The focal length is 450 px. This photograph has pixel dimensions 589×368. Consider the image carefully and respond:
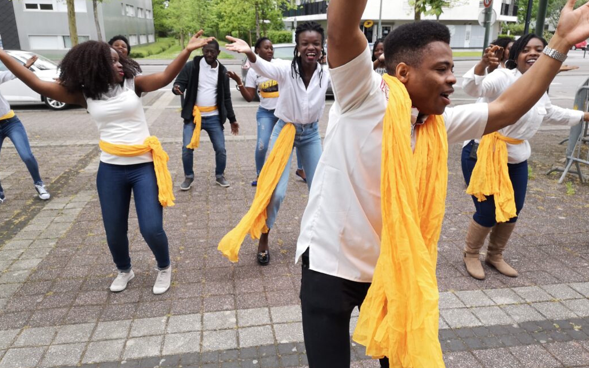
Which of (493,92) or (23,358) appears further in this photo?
(493,92)

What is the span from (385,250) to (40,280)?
130 inches

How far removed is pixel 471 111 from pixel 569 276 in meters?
2.67

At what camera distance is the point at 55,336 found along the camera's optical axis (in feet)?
9.90

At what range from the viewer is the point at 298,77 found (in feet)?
12.7

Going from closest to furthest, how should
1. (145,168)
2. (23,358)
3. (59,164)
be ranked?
(23,358), (145,168), (59,164)

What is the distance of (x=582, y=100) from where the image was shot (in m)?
6.75

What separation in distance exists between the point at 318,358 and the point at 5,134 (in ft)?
17.9

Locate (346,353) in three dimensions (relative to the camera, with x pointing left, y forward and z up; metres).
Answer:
(-0.21, 1.80, -0.68)

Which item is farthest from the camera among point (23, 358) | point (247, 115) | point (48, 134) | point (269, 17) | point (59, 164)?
point (269, 17)

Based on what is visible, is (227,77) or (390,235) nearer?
(390,235)

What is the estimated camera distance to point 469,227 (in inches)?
156

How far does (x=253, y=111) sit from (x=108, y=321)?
31.5 feet

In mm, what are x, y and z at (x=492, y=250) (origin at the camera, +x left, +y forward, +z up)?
(-1749, 3949, -589)

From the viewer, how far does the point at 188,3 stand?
40027 mm

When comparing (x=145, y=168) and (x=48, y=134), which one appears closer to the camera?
(x=145, y=168)

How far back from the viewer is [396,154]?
1564 millimetres

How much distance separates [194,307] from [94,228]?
2.10 metres

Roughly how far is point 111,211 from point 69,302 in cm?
79

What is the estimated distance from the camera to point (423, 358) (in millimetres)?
1632

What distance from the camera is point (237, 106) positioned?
42.8ft

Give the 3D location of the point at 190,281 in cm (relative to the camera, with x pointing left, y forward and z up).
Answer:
(87, 375, -82)

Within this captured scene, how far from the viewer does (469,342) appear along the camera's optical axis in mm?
2953
